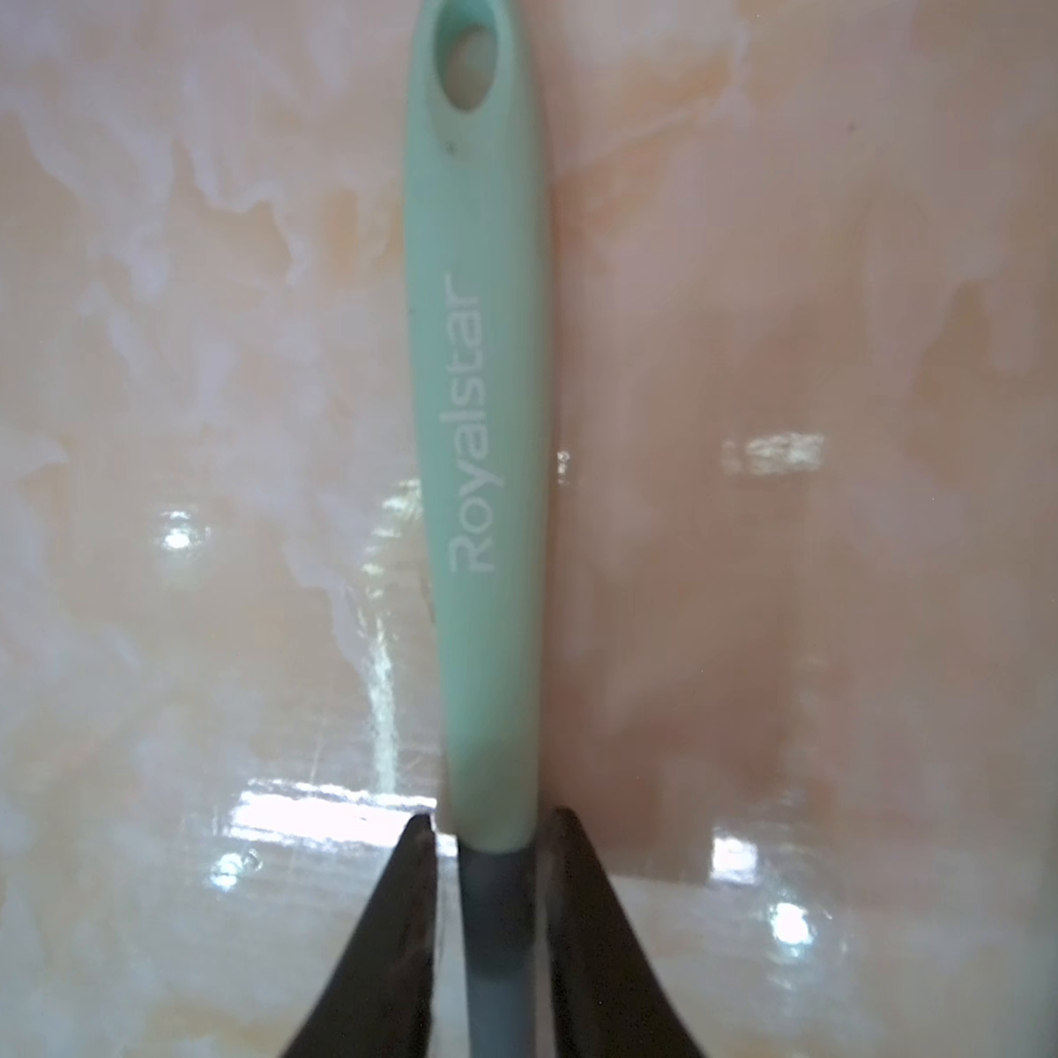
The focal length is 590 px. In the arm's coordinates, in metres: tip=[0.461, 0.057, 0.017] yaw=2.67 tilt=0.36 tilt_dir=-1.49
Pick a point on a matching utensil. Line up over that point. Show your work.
Matching utensil: at (481, 413)
Going straight down, the gripper lands at: (488, 847)
Offset right in the picture ~ 0.001 m
Offset up in the picture ~ 0.064 m
Picture right, in the arm's axes = (cos(yaw), sin(yaw)) = (cos(2.67), sin(2.67)) = (-0.891, 0.454)
Picture up, in the arm's axes = (-sin(yaw), cos(yaw)) = (-0.454, -0.891)
Move = offset right * picture right + offset up * picture up = 0.001 * (-0.891, 0.454) + 0.064 * (-0.454, -0.891) = (-0.030, -0.057) m
Goal = tip + move = (0.461, 0.057) + (-0.030, -0.057) = (0.431, 0.000) m
Distance to move = sqrt((-0.030)**2 + (-0.057)**2) = 0.064 m
Lined up before moving (within 0.02 m)? 0.064 >= 0.02, so no
